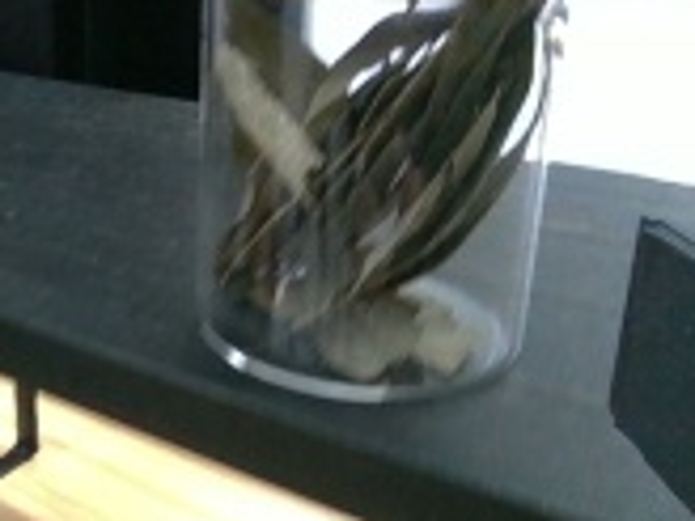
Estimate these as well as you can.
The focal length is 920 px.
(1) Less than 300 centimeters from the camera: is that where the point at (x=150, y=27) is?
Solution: Yes
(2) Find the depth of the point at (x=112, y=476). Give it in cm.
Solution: Close to 49.4 centimeters.
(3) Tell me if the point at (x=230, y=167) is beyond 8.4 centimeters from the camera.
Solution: Yes
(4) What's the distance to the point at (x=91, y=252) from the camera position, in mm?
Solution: It's 216 millimeters away.
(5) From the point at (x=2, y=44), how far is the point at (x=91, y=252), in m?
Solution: Best guess: 1.429 meters.
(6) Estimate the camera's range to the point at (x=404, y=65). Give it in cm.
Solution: That's 14.8 centimeters.
